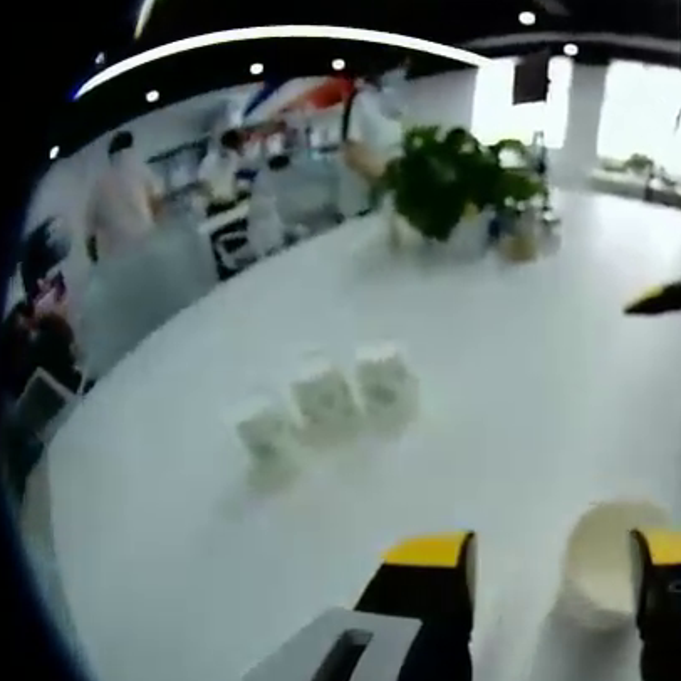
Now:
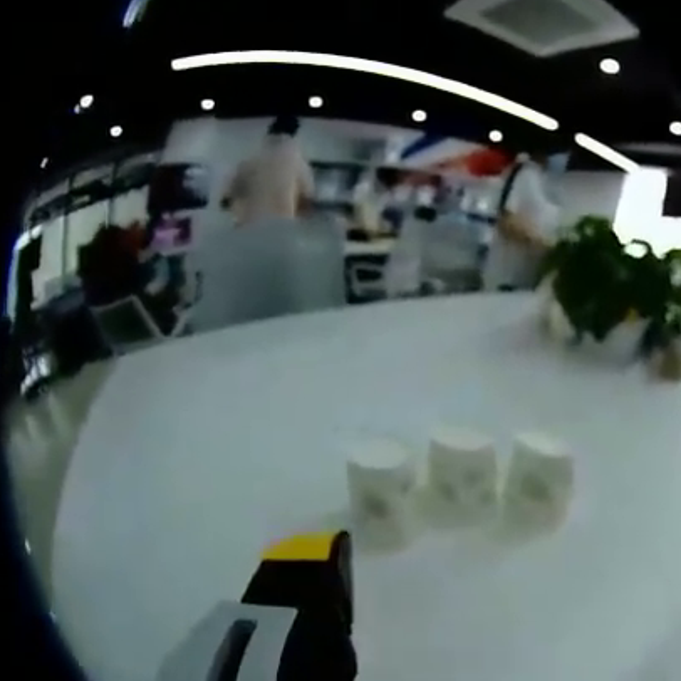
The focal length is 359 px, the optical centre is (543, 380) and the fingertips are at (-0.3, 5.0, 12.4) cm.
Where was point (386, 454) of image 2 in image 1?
[254, 406]
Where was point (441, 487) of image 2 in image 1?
[310, 416]
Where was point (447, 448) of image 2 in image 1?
[300, 384]
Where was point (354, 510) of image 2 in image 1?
[252, 461]
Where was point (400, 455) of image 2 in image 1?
[263, 403]
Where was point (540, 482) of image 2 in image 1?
[383, 385]
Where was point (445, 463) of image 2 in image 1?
[304, 396]
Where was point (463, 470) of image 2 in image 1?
[319, 397]
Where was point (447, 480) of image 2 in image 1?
[311, 409]
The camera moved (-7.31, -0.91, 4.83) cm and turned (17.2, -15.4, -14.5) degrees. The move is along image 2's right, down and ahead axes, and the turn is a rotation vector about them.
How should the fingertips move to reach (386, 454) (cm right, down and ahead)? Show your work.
In image 1: (254, 406)
Lens distortion: too large to triangulate
Estimated depth ≈ 24.7 cm
Right of the camera ≈ -11.9 cm
Down from the camera ≈ 5.6 cm
From the fingertips = (right, down, depth) - fingertips = (-11.9, 5.6, 24.7) - (-0.3, 5.0, 12.4) = (-11.6, 0.6, 12.3) cm
Between the fingers? no
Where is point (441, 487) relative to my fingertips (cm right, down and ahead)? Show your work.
In image 1: (310, 416)
Lens distortion: too large to triangulate
Estimated depth ≈ 27.8 cm
Right of the camera ≈ -8.4 cm
Down from the camera ≈ 8.8 cm
From the fingertips = (right, down, depth) - fingertips = (-8.4, 8.8, 27.8) - (-0.3, 5.0, 12.4) = (-8.1, 3.8, 15.4) cm
Between the fingers? no
